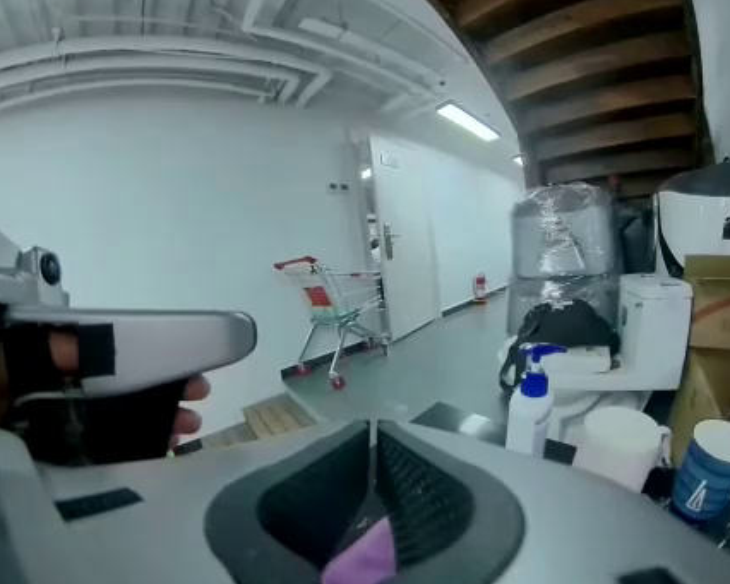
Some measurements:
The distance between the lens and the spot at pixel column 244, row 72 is four feet.
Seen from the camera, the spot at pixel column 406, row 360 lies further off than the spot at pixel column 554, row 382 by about four feet.
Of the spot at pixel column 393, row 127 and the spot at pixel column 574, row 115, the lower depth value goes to the spot at pixel column 574, row 115.
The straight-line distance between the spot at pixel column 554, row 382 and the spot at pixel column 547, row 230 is two feet.
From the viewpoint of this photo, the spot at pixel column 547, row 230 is three feet away.
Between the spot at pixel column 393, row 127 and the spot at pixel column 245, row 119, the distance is five feet.
